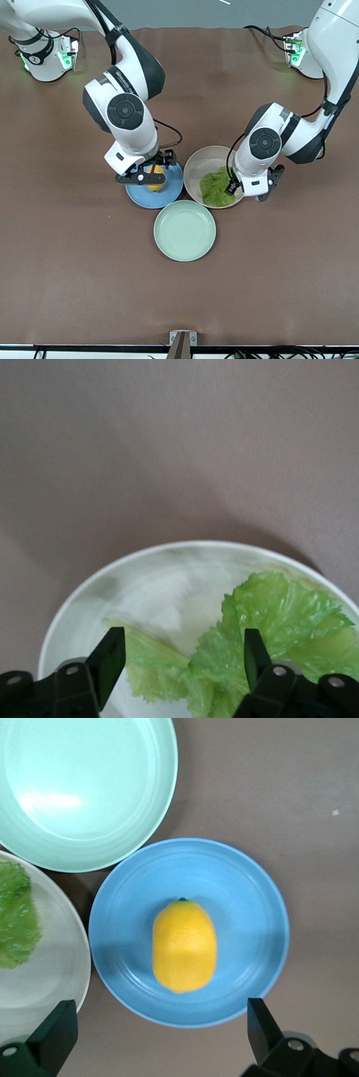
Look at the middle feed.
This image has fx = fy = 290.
(1) Please state the horizontal and vertical adjustment that aligns the gripper's axis with the lettuce at (275,637).
A) 5 centimeters to the left and 1 centimeter up
B) 5 centimeters to the right and 1 centimeter up
Solution: B) 5 centimeters to the right and 1 centimeter up
